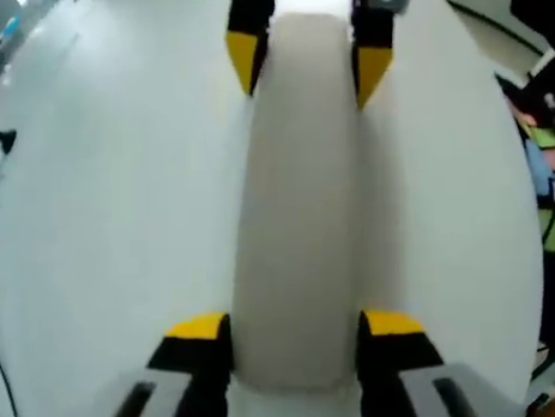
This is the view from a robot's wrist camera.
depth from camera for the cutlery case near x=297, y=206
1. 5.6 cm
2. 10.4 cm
2
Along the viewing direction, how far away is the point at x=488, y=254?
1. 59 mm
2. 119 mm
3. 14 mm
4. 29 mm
2
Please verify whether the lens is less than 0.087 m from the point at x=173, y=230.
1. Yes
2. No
2
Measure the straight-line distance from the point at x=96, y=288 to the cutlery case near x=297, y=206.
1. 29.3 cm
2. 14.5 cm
2
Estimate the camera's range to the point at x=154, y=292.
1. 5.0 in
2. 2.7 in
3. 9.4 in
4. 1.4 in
1
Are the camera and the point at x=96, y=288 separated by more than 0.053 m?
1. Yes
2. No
1
